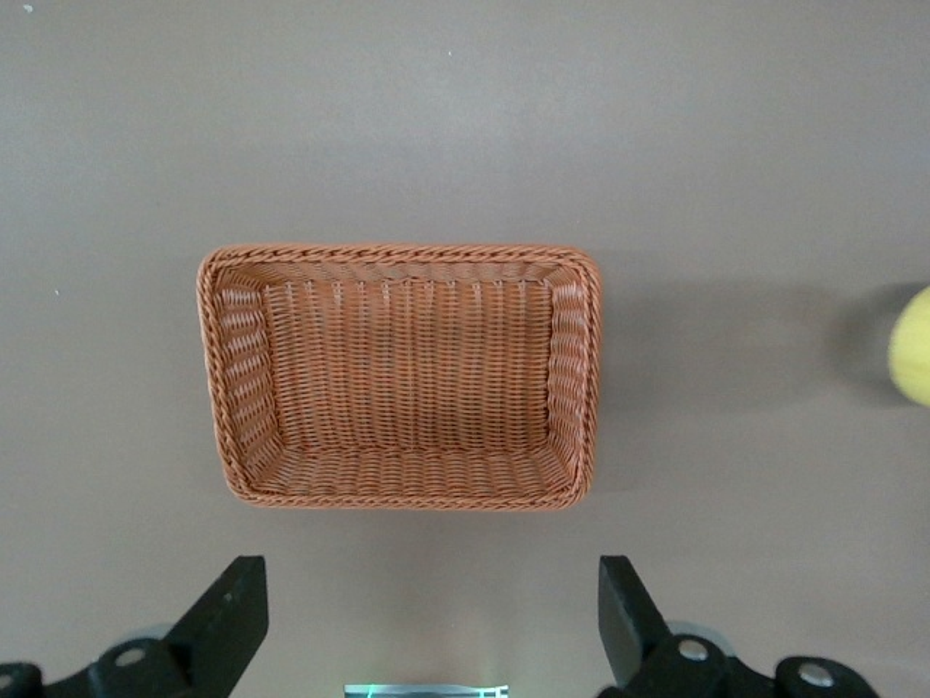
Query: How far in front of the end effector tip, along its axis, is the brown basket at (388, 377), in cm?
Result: 39.1 cm.
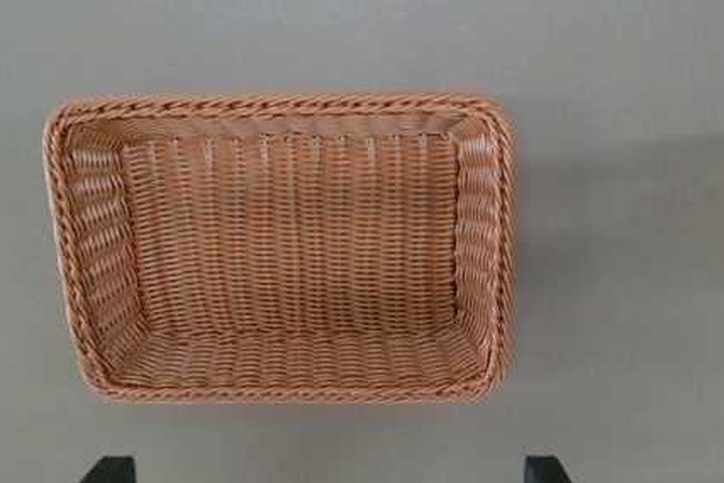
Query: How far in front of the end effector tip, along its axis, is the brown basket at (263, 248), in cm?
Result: 39.1 cm.
